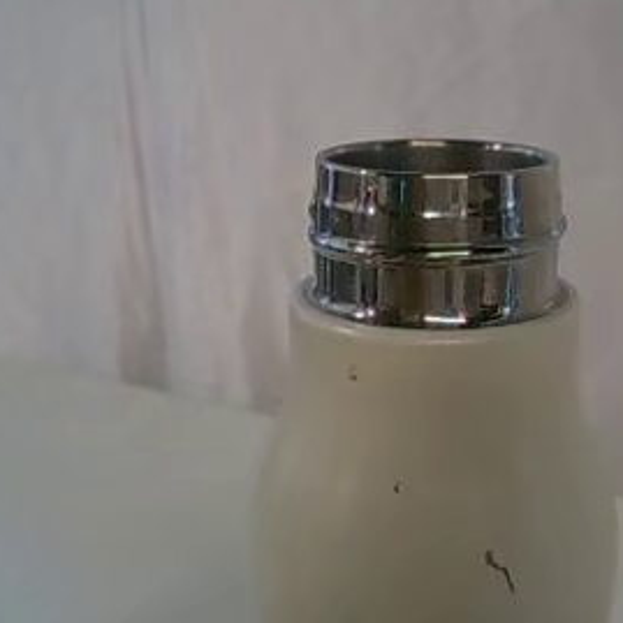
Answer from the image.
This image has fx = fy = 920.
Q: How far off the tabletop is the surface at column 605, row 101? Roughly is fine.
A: Around 21 cm.
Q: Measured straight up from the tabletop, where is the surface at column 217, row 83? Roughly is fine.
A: Around 21 cm.
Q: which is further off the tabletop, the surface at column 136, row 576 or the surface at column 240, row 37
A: The surface at column 240, row 37.
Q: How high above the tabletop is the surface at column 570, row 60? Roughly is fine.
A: Around 23 cm.
